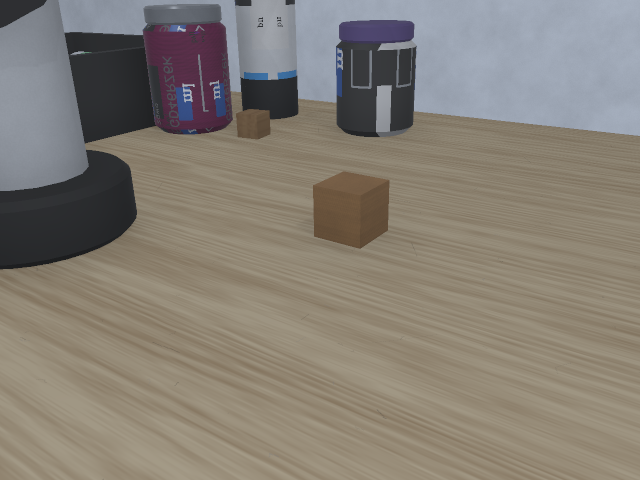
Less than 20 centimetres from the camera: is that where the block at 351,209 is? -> Nope.
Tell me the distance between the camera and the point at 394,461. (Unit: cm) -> 17 centimetres.
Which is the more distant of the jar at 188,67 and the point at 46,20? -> The jar at 188,67.
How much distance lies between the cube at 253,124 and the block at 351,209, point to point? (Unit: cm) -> 25 centimetres.
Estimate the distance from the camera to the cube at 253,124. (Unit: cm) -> 52 centimetres.
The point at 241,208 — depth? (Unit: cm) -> 37 centimetres.
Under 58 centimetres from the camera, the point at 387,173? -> Yep.
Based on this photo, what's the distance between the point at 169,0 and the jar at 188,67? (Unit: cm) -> 52 centimetres.
